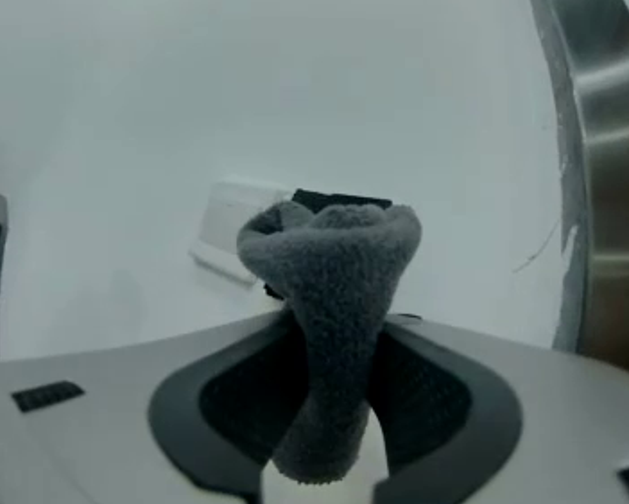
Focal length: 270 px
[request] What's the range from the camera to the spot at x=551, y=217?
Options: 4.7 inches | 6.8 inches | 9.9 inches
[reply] 4.7 inches
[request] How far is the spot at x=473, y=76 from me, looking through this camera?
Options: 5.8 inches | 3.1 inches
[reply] 5.8 inches
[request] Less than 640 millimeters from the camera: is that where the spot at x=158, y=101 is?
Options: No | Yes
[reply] Yes
